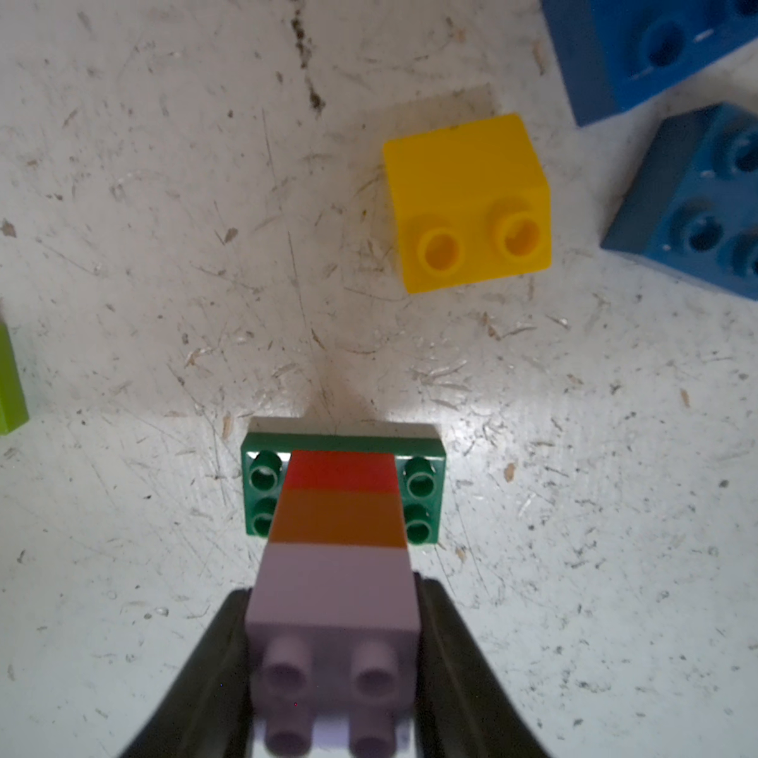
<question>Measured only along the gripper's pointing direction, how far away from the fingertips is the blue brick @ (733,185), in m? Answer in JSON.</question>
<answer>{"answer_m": 0.045}</answer>
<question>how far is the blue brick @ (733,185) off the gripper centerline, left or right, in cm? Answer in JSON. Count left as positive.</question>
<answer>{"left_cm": -9.4}</answer>
